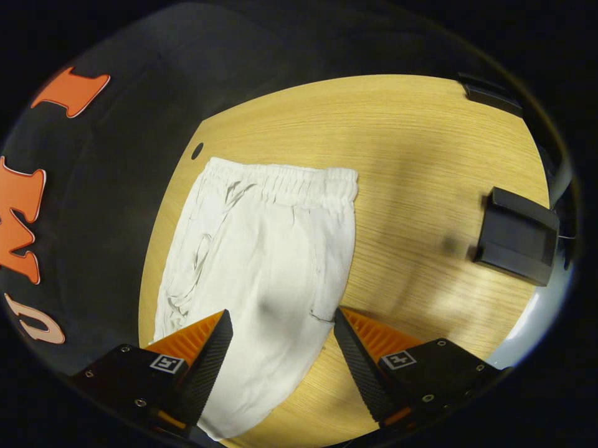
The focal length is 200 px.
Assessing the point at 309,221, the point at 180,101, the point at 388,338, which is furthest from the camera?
the point at 180,101

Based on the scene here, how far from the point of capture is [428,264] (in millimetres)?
117

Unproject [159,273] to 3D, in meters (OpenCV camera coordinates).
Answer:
(-0.336, 0.137, 0.387)

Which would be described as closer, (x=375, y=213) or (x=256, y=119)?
(x=375, y=213)

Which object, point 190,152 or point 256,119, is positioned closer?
point 256,119

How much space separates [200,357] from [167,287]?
0.323 metres

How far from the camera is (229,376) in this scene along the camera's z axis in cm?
16.0

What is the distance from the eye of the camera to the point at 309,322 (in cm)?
14.8

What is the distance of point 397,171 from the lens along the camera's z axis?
150 millimetres

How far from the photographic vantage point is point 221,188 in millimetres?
276

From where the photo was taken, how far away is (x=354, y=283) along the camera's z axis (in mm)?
145

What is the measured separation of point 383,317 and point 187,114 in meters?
0.756

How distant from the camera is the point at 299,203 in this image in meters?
0.186

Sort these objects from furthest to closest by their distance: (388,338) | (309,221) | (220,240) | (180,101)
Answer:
(180,101) > (220,240) > (309,221) > (388,338)

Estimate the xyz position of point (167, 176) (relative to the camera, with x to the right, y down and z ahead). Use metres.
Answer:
(-0.433, -0.186, 0.543)

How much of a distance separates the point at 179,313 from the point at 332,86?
0.468 meters

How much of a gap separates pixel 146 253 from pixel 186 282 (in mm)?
450

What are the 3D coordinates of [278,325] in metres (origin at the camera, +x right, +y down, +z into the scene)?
(-0.016, 0.104, 0.159)

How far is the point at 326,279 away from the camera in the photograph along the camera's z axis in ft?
0.506

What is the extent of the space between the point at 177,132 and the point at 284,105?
17.79 inches

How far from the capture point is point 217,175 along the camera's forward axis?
29.7 centimetres

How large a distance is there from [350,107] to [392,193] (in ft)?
0.470

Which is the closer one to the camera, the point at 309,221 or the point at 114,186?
the point at 309,221
